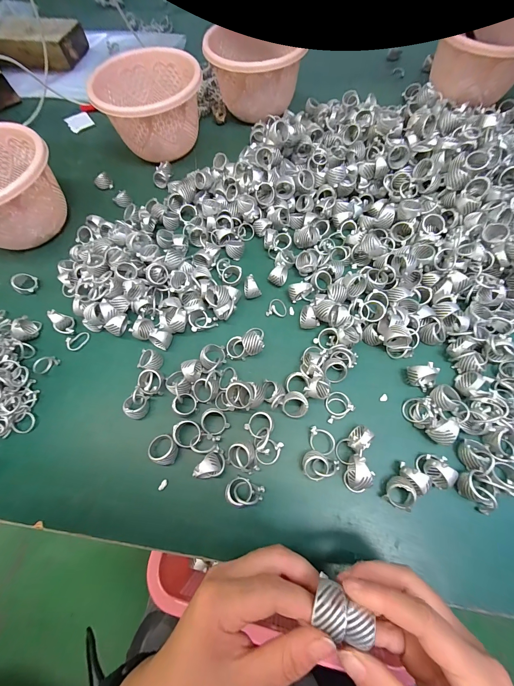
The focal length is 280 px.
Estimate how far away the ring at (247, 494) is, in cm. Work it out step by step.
Edge pixels: (225, 492), (264, 491)
Physical span ≈ 3.4 cm
Span in pixels = sqrt((264 - 225)^2 + (492 - 491)^2) = 39 px
Depth = focal length * physical span / span in pixels = 280 * 3.4 / 39 = 24.4 cm
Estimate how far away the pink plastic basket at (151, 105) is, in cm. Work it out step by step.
Edge pixels: (151, 47), (152, 163)
Physical span ≈ 16.7 cm
Span in pixels = sqrt((152 - 151)^2 + (163 - 47)^2) = 116 px
Depth = focal length * physical span / span in pixels = 280 * 16.7 / 116 = 40.3 cm
